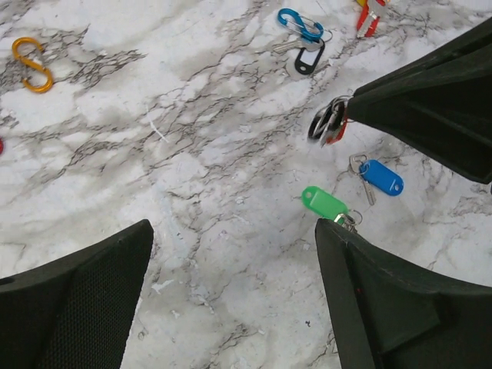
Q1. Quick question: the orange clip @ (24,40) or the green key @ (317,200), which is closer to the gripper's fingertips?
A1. the green key

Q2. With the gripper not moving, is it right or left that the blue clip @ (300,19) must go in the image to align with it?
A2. left

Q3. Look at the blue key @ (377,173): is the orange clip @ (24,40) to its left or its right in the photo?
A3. left

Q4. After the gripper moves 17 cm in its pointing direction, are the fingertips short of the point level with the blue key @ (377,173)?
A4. no

